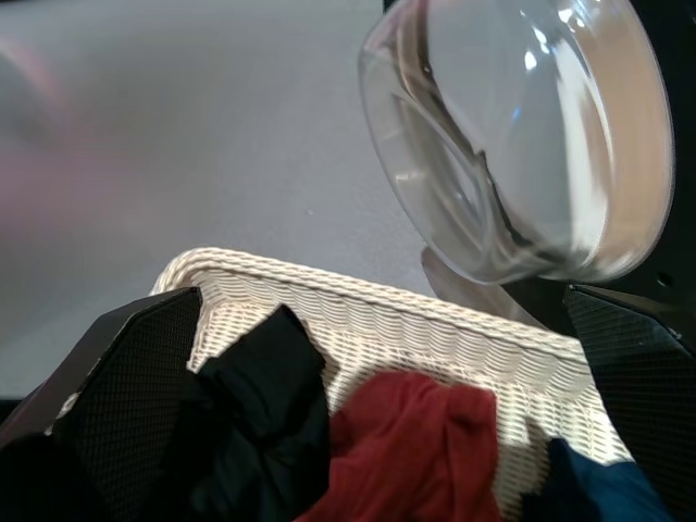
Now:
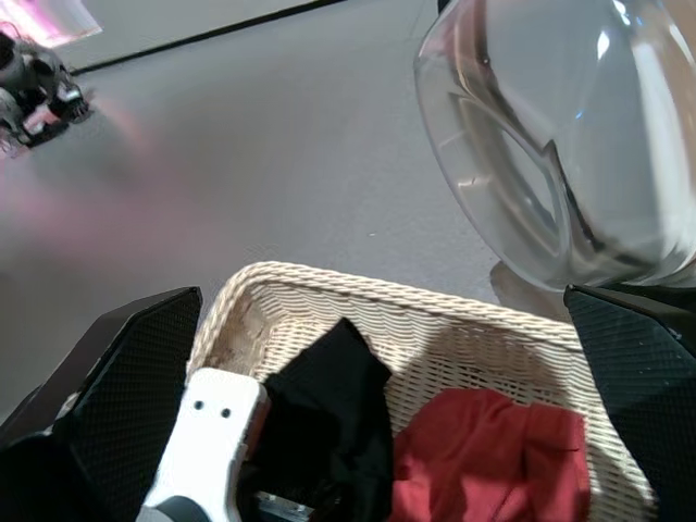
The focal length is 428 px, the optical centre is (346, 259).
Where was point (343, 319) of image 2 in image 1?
[282, 305]
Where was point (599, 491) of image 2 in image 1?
[505, 456]
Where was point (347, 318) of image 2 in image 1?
[286, 304]
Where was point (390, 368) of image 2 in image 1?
[327, 351]
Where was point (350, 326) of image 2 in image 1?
[289, 313]
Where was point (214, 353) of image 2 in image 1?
hidden
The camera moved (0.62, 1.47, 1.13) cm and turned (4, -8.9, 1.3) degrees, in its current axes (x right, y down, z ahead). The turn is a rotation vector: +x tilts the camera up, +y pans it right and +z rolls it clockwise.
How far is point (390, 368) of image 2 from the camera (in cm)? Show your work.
In image 1: (327, 351)
Lens distortion: small
With the camera's turn undone = (327, 351) rotated by (-4, 8.9, -1.3) degrees = (396, 383)
Shift in y = 383 − 368 = 15 px
Pixels from centre = 383 − 259 = 124 px
Depth = (focal length × move down − pixels from centre × move ahead) / shift = (428 × 1.47 − 124 × 1.13) / 15 = (629.16 − 140.12) / 15 = 489.04 / 15 = 32.6 cm
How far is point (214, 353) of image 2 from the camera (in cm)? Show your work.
In image 1: hidden, so can't triangulate
Depth by eye ≈ 32.1 cm
